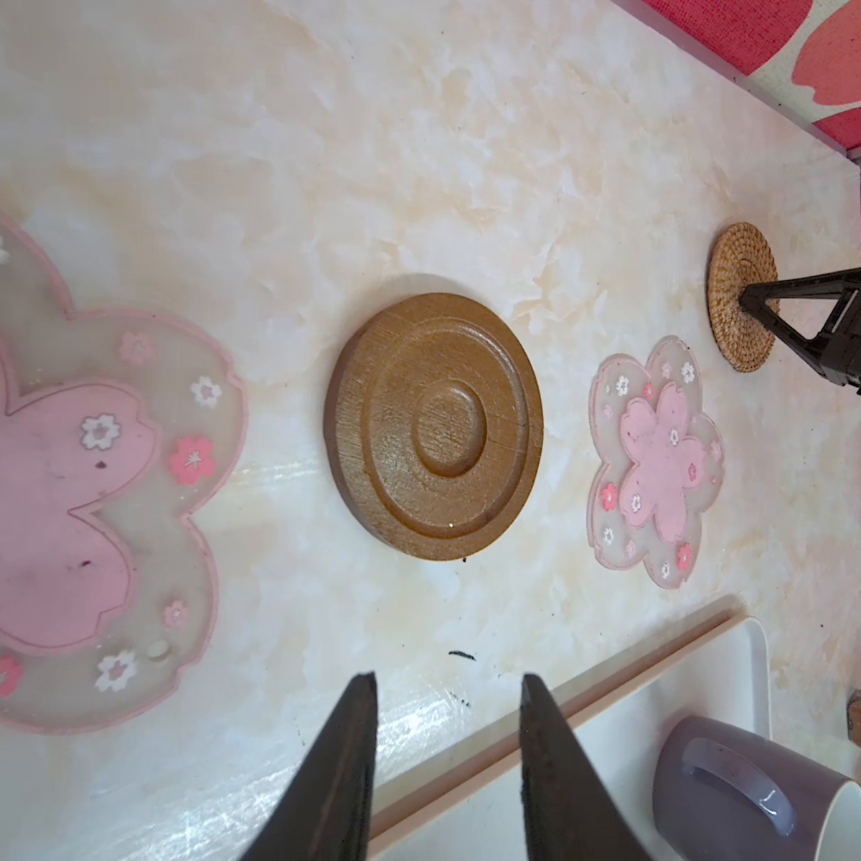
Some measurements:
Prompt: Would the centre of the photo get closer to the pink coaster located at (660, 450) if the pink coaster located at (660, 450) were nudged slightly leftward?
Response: yes

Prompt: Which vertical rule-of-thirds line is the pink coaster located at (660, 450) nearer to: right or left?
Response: right

